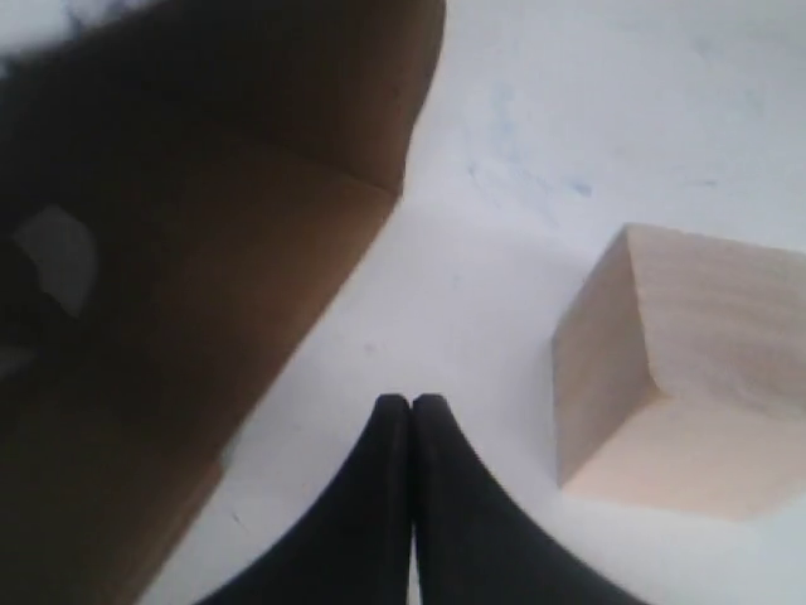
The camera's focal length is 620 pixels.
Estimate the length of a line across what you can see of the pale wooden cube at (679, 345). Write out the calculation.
Physical span ≈ 7.8 cm
Opposite edges: (679, 232), (679, 509)
Span in pixels = 509 − 232 = 277 px
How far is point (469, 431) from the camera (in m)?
0.191
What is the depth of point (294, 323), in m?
0.203
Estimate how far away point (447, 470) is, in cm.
8.7
